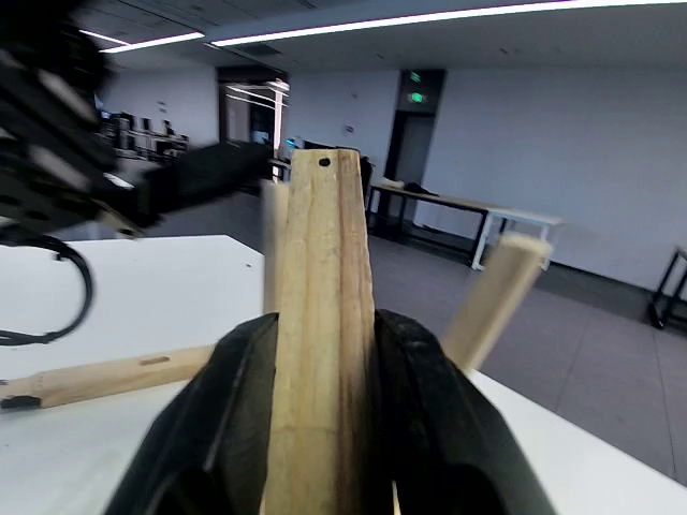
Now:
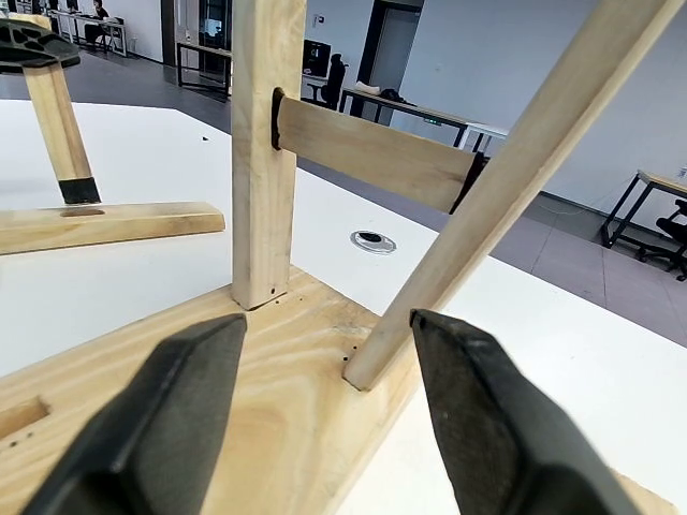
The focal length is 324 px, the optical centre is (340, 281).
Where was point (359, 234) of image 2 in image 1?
hidden
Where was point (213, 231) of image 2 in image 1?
hidden
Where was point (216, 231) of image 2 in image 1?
hidden
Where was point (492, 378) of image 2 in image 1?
on the gripper
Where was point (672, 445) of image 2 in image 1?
out of view
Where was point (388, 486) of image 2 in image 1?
out of view
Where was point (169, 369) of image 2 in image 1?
on the gripper
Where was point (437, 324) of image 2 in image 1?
on the gripper
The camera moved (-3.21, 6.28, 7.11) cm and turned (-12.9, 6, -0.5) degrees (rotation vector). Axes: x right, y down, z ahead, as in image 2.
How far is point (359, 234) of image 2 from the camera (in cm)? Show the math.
Same point in image 1: hidden, so can't triangulate
Depth by eye ~ 40.5 cm
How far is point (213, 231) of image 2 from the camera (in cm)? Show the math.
Same point in image 1: hidden, so can't triangulate
Depth by eye ~ 32.4 cm
